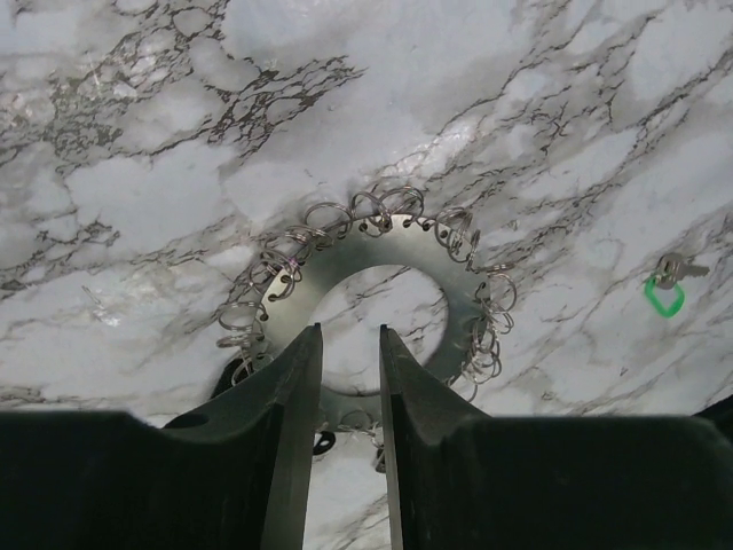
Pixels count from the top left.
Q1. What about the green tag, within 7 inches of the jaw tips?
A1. No.

